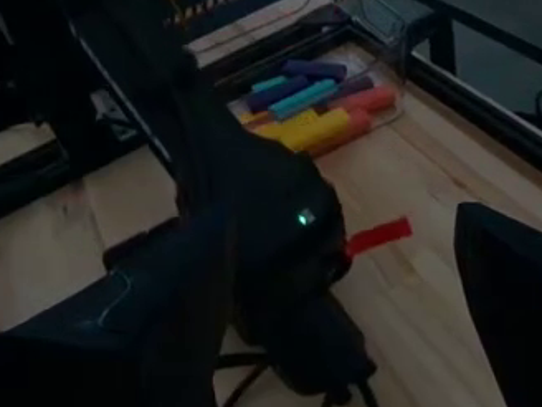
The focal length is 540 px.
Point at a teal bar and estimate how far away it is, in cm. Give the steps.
Pixel: (296, 103)
Edge pixels: (273, 114), (334, 84)
Size in the image = √((334 - 273)² + (114 - 84)²) = 68 px
True size ≈ 8.0 cm
Distance = focal length · true size / size in the image = 540 · 8.0 / 68 = 63.5 cm
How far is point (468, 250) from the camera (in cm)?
10.0
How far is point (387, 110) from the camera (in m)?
0.607
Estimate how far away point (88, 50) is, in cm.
27.1
